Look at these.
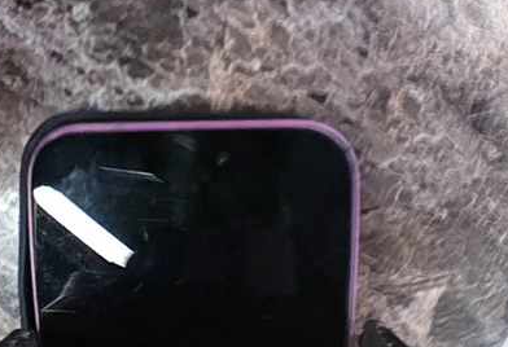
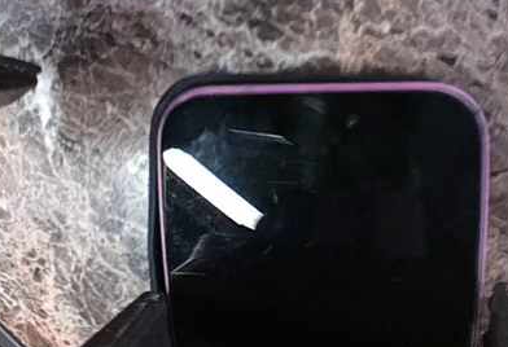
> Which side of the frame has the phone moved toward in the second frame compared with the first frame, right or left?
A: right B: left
A
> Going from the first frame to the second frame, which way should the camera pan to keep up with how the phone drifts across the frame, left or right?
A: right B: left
A
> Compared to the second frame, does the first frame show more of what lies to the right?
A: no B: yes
B
